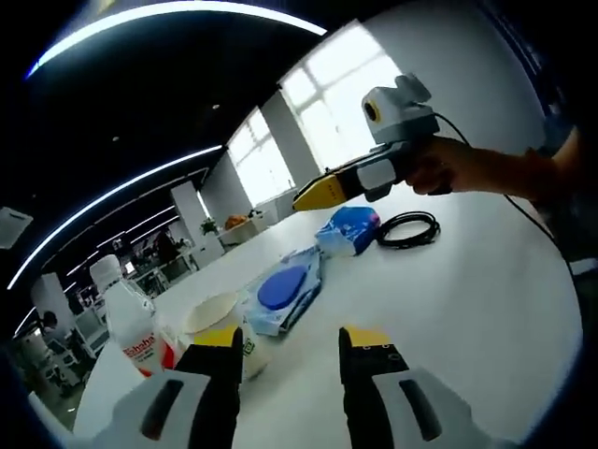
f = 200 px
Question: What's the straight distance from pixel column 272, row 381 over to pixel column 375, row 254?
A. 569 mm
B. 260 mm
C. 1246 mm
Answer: B. 260 mm

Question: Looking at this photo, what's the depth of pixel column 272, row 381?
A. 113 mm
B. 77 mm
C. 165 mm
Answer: C. 165 mm

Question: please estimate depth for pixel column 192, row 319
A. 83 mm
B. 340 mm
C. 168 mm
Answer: C. 168 mm

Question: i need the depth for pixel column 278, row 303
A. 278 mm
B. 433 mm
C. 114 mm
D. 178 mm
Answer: A. 278 mm

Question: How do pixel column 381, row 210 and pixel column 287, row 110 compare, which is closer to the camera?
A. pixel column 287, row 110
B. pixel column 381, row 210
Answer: B. pixel column 381, row 210

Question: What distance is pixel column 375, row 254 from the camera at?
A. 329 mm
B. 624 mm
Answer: A. 329 mm

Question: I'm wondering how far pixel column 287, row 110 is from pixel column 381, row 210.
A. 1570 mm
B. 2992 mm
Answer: B. 2992 mm

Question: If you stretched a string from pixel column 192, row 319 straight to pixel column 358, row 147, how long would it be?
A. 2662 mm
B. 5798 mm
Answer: A. 2662 mm

